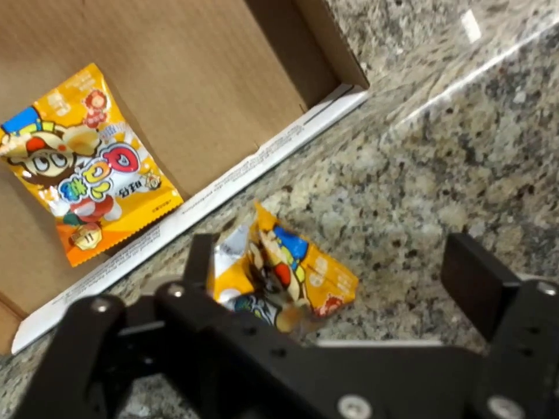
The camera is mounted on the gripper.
1. Report the point-to-point distance between the crumpled orange packet seen at (307, 270) and the surface at (265, 300). (Unit: millimetres) Use a full sentence.
From the crumpled orange packet seen at (307, 270) to the surface at (265, 300) it is 27 mm.
2. Quick one: depth of the surface at (337, 31)? (Unit: millimetres) Use a full sentence.
Looking through the camera, the surface at (337, 31) is about 286 mm away.
3. what is distance of the crumpled orange packet seen at (307, 270) to the camera
(Unit: millimetres) Use a full sentence.
The picture puts the crumpled orange packet seen at (307, 270) at a depth of 227 mm.
4. Estimate how far from the lens the surface at (321, 338) is. (Unit: millimetres) Use a full sentence.
The camera is separated from the surface at (321, 338) by 265 mm.
5. How far is the surface at (265, 300) from where the picture was taken? (Unit: millimetres) Use a full sentence.
Looking through the camera, the surface at (265, 300) is about 225 mm away.
6. How much distance separates the camera from the surface at (43, 295)? (Unit: millimetres) Use a full sentence.
The camera's distance to the surface at (43, 295) comes out to 331 mm.
